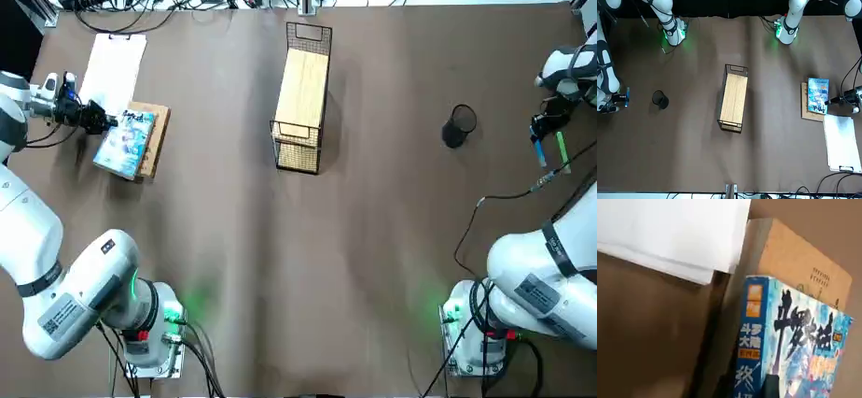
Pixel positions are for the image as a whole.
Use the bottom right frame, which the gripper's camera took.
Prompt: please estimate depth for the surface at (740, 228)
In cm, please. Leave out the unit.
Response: 17.1

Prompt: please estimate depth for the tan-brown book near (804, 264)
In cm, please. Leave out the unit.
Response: 20.9

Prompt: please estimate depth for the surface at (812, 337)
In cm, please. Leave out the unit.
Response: 20.7

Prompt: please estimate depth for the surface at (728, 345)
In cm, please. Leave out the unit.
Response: 17.5

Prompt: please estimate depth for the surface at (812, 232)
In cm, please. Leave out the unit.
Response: 24.4

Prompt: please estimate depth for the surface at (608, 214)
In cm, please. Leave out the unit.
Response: 12.1

